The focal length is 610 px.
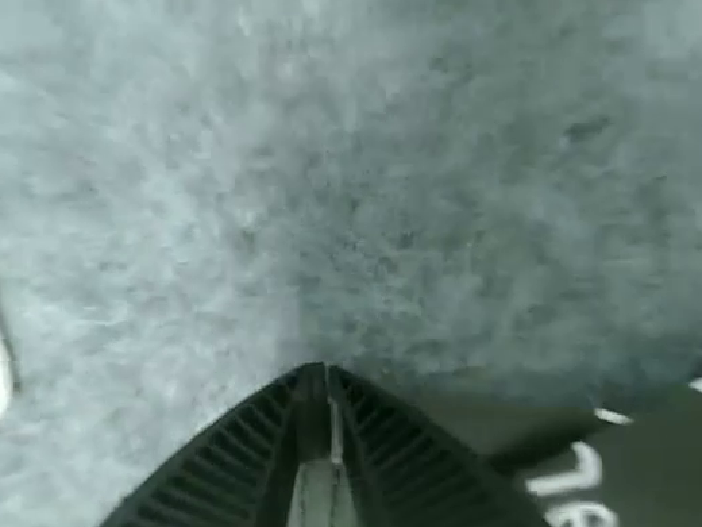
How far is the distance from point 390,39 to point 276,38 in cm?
2.2

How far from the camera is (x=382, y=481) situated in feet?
0.314

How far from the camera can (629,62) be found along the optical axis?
0.395ft

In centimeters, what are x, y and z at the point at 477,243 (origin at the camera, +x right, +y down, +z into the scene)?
(2.8, -0.4, 13.4)

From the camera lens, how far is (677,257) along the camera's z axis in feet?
0.439

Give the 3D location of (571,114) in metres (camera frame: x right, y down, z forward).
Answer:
(0.044, -0.030, 0.124)

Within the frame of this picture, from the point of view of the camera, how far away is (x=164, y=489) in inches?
3.66

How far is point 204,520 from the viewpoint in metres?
0.088

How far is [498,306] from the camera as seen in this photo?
0.139 metres

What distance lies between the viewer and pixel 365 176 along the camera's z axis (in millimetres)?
130

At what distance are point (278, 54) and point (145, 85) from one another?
0.028 meters

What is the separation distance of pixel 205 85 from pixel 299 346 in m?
0.061

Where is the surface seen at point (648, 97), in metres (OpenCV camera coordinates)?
(0.059, -0.033, 0.123)

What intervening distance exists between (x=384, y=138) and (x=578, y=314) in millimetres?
59

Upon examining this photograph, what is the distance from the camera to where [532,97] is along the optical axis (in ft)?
0.406

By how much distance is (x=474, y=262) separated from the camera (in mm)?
135
